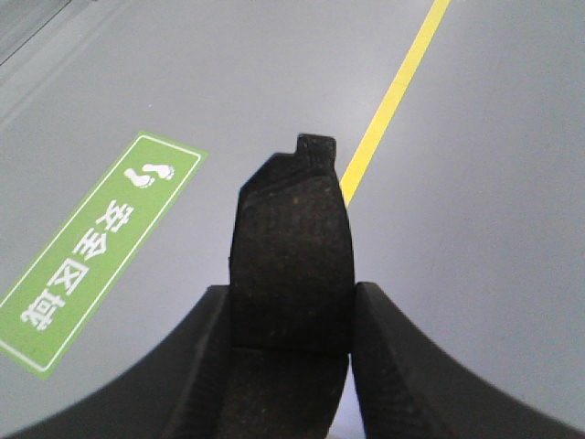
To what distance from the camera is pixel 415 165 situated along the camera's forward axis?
1037 millimetres

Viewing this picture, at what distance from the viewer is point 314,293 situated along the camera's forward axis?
11.6 centimetres

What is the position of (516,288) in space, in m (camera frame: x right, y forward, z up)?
(0.483, 0.973, -0.177)

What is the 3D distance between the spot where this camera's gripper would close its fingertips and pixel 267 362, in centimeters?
1.4

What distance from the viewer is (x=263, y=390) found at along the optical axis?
121 mm

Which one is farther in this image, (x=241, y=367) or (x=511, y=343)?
(x=511, y=343)

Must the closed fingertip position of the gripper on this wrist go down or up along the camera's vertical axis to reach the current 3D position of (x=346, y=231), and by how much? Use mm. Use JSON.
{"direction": "up", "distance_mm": 23}

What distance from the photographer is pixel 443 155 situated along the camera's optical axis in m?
1.04

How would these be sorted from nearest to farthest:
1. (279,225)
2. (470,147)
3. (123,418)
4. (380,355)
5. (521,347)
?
1. (123,418)
2. (380,355)
3. (279,225)
4. (521,347)
5. (470,147)

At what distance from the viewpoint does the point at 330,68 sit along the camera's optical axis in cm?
115.6

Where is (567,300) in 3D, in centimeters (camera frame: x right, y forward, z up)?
(58.5, 96.5, -20.0)

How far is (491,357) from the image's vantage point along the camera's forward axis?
950 millimetres

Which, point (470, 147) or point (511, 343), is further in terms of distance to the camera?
point (470, 147)

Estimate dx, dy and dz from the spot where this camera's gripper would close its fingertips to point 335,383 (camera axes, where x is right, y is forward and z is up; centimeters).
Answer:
(1.2, 0.1, -1.8)

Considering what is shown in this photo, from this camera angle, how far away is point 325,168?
0.388 feet

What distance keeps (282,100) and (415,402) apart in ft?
3.59

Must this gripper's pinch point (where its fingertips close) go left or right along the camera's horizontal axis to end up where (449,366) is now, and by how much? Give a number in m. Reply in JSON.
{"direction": "right", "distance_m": 0.028}

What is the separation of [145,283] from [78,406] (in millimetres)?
991

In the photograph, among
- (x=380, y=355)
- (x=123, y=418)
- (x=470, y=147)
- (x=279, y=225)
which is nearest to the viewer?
(x=123, y=418)

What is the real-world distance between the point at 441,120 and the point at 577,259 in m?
0.42

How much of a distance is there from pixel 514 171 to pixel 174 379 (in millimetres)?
1083

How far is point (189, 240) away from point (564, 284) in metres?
0.82

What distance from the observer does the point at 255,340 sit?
88mm

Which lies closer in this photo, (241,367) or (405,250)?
(241,367)

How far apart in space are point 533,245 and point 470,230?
13.5cm

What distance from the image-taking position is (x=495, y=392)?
0.07m

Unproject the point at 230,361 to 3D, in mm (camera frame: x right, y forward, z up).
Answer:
(-15, 117, -40)
